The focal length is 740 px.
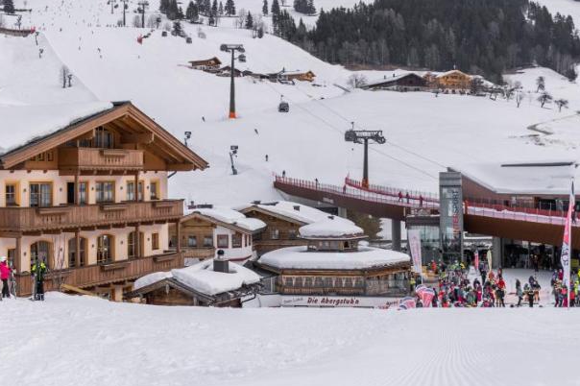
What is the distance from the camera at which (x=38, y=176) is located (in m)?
28.1

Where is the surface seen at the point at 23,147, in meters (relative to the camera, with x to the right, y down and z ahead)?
(-9.40, -1.62, 25.75)

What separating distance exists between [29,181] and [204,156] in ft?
166

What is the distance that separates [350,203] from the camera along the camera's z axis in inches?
2335

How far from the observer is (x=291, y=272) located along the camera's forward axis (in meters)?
34.3

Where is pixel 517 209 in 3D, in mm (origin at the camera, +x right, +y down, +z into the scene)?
(13788, 978, 45198)

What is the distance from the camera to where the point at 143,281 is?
1162 inches

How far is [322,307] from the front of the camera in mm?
30471

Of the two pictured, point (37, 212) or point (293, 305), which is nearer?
point (37, 212)

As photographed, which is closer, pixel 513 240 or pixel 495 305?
pixel 495 305

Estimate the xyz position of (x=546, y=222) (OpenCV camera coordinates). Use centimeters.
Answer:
(1396, 155, 4054)

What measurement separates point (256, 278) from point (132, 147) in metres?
7.98

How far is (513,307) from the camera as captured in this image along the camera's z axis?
2711cm

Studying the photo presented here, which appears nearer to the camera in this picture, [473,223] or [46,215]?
[46,215]

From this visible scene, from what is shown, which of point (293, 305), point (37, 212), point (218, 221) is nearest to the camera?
point (37, 212)

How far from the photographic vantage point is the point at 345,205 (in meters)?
60.4

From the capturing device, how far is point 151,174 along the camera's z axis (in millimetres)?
34940

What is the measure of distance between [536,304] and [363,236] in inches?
510

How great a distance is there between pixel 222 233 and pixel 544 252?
20.0 m

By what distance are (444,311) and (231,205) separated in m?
30.7

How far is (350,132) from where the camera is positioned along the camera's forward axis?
7150cm

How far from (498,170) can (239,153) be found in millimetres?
31685

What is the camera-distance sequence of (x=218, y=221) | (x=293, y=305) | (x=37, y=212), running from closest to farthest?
(x=37, y=212)
(x=293, y=305)
(x=218, y=221)
